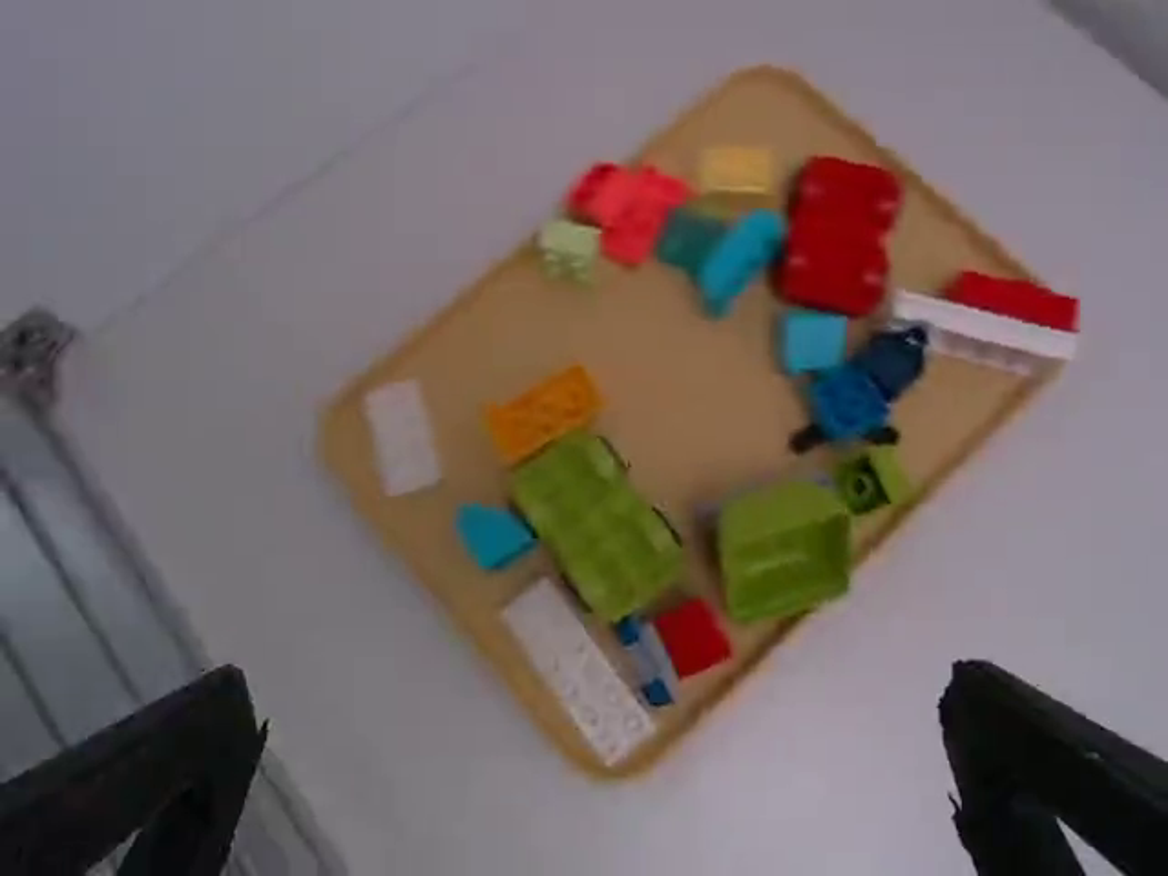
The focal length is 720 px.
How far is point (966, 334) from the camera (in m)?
0.378
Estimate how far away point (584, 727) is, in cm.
36.5
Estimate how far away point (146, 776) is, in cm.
7.2
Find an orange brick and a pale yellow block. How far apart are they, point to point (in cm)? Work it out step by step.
Orange brick: at (542, 411), depth ≈ 39.1 cm
Pale yellow block: at (736, 174), depth ≈ 43.0 cm
Offset in the image plane ≈ 18.5 cm
Depth offset = 43.0 − 39.1 = 3.9 cm
Total distance = √(offset in the image plane² + depth offset²) = √(18.5² + 3.9²) = 18.9 cm
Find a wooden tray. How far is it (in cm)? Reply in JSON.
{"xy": [679, 411], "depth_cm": 41.1}
